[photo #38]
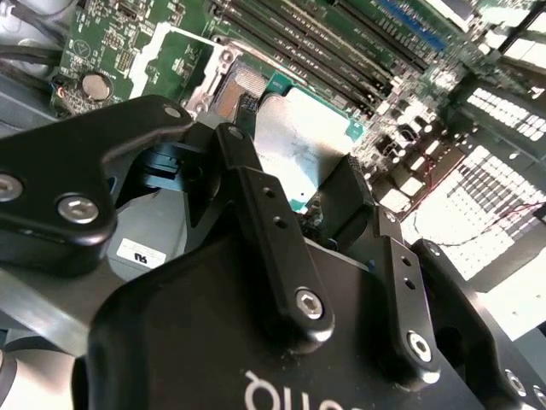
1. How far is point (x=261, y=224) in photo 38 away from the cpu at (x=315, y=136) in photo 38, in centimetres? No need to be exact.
approx. 8 centimeters
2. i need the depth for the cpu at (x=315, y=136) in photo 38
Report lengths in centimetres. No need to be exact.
approx. 15 centimeters
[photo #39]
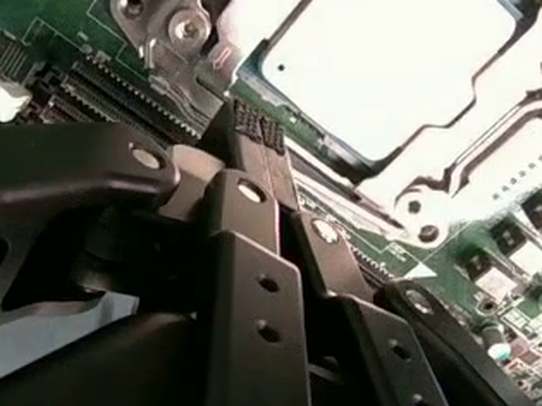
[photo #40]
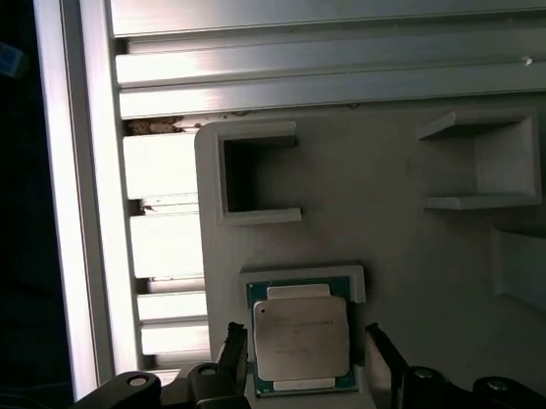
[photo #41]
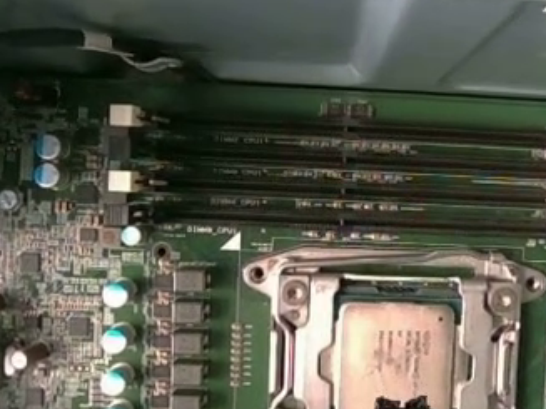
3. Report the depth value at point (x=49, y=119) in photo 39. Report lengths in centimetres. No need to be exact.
approx. 16 centimeters
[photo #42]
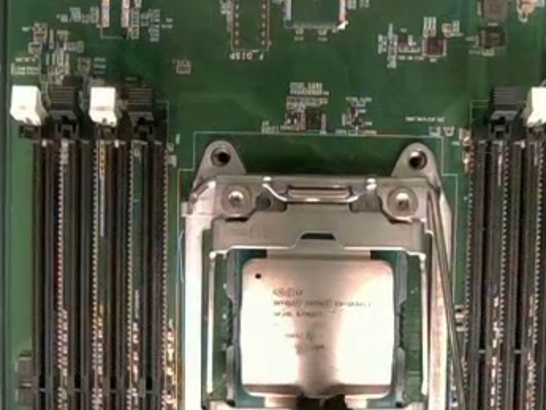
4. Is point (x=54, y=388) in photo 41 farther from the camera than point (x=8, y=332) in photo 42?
yes
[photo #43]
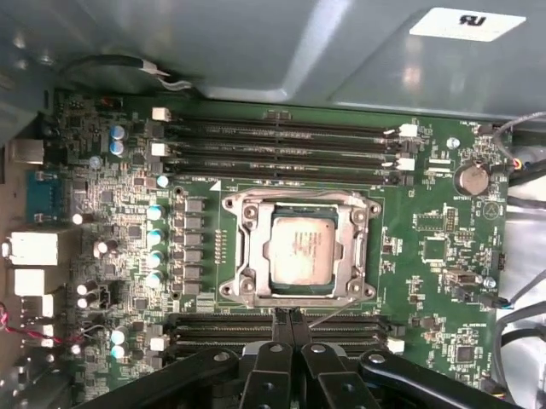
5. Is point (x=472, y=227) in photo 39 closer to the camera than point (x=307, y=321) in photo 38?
no
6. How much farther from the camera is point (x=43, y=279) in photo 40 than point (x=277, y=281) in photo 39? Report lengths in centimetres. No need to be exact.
95 centimeters
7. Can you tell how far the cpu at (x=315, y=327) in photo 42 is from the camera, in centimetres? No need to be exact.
approx. 17 centimeters
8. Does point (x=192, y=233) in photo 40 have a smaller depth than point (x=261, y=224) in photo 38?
no
